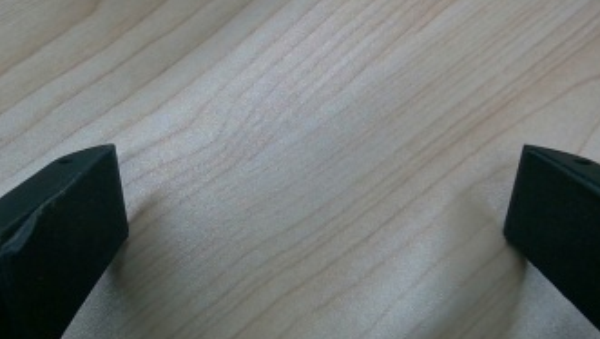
The distance from the camera to pixel <510, 240> is 121 mm.
Between pixel <289, 113> and pixel <510, 240>, the distance is 80 mm.
The depth of pixel <310, 205> is 126 mm.
Ranking pixel <124, 251> and pixel <69, 77> by depth, the farther comes out as pixel <69, 77>.
Pixel <381, 281> appears at a camera distance of 119 mm.
As far as I can tell, pixel <289, 113> is 136 mm from the camera.
